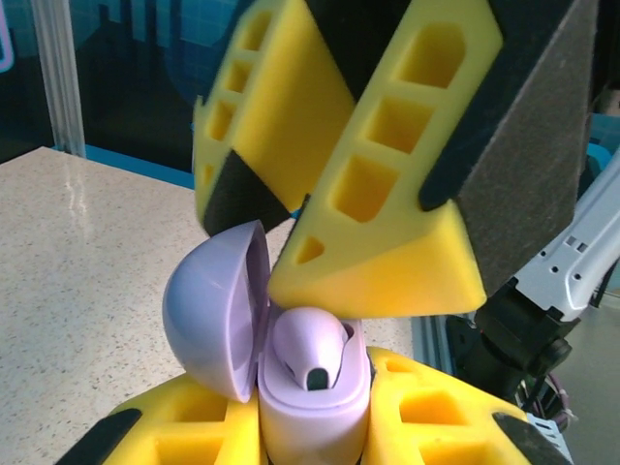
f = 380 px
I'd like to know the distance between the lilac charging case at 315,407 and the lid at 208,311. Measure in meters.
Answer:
It comes to 0.023 meters.
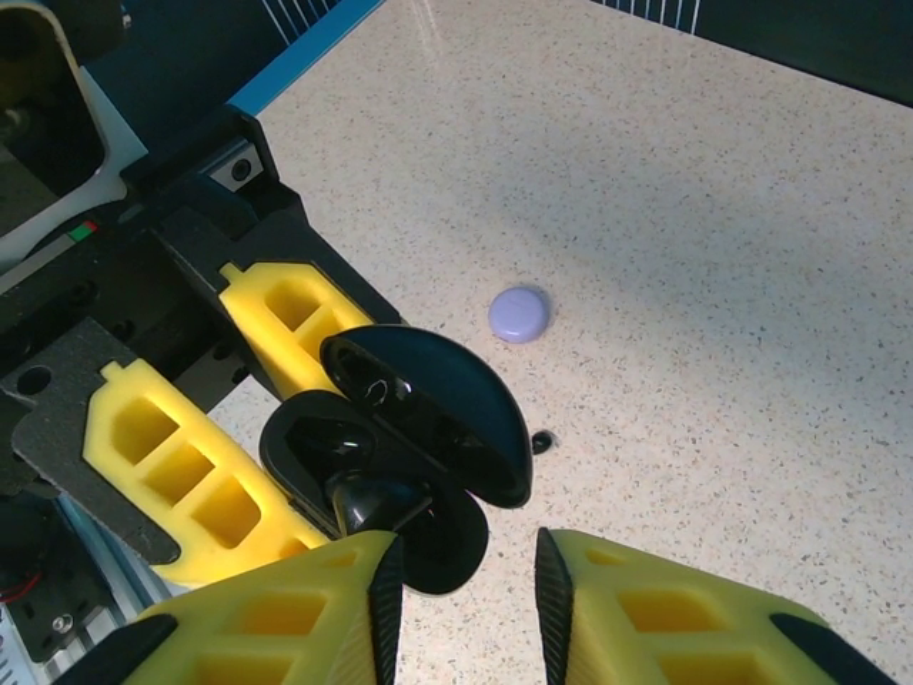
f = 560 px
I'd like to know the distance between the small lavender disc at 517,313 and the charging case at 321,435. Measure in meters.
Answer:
It comes to 0.363 meters.
